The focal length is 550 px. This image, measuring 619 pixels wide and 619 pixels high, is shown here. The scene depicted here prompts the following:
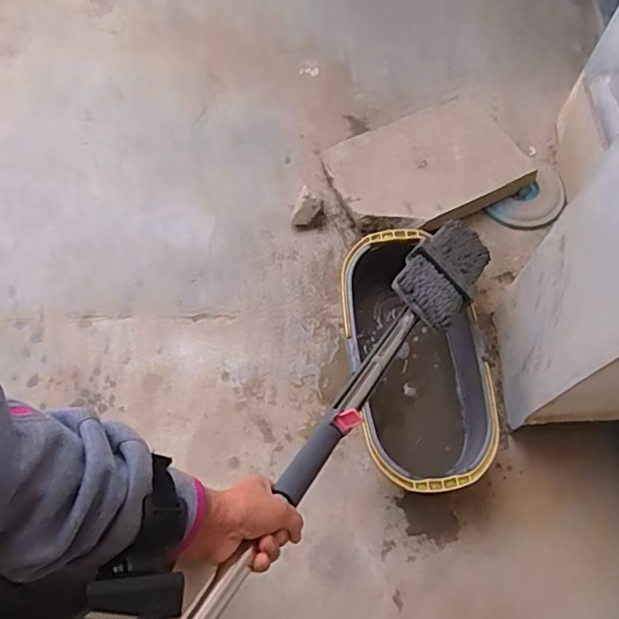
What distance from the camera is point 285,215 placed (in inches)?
55.88

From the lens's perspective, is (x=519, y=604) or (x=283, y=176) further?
(x=283, y=176)

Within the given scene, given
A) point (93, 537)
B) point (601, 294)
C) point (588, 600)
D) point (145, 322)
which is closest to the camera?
point (93, 537)

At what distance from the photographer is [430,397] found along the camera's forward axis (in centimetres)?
118.4

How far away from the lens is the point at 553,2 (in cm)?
167.0

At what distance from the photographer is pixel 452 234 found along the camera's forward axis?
45.39 inches

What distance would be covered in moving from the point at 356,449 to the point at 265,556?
0.722 metres

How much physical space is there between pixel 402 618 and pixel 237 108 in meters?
1.358

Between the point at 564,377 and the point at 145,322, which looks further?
the point at 145,322

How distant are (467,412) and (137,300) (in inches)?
31.07

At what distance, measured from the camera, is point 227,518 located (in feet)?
1.450

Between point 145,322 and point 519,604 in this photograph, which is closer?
point 519,604

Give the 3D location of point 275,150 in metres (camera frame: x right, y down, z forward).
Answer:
(-0.092, -0.433, 1.545)

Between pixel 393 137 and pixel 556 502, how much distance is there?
978 millimetres

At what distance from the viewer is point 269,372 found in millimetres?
1255

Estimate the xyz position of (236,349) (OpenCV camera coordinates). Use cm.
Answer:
(-16.7, 9.2, 127.6)

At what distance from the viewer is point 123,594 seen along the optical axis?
37.4 centimetres

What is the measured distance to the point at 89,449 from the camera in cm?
35.6

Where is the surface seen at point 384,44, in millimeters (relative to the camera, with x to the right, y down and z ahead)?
(227, -797, 1692)

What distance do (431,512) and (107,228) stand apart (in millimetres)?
1029

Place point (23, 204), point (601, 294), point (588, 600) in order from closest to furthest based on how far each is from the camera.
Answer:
point (601, 294), point (588, 600), point (23, 204)

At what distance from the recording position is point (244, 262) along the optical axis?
4.478 feet

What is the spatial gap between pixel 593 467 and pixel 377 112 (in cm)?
107.2
